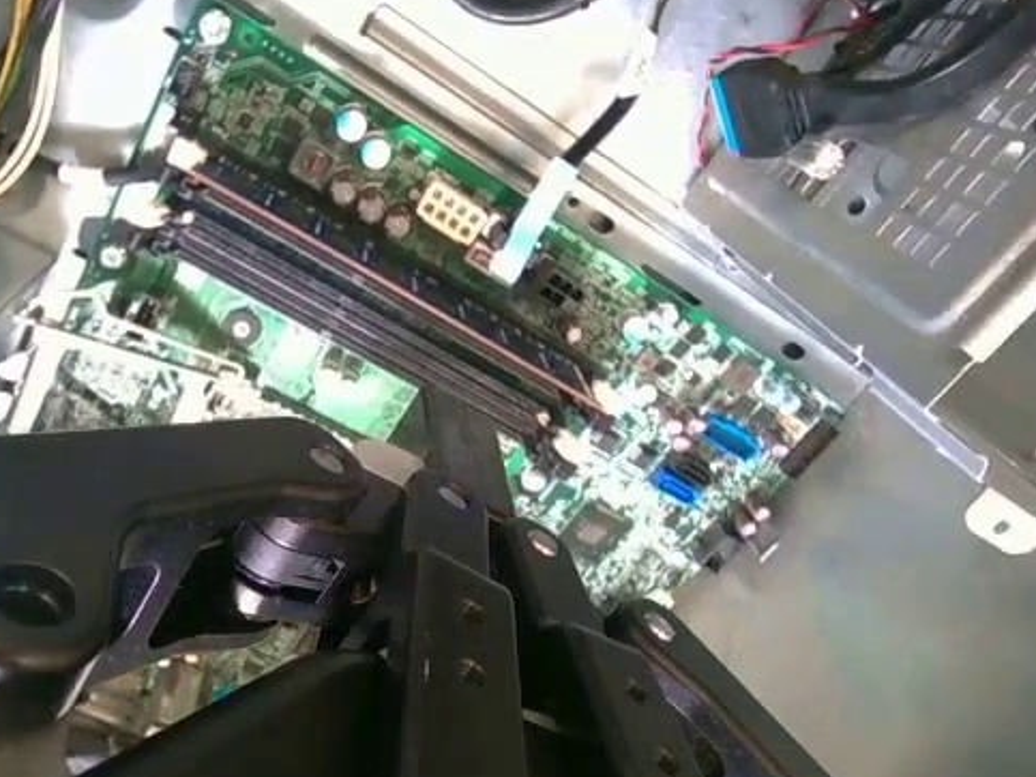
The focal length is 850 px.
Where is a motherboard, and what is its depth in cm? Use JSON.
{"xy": [297, 271], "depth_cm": 25.4}
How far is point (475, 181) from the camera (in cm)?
24.9
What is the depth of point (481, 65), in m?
0.244
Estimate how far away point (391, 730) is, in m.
0.074
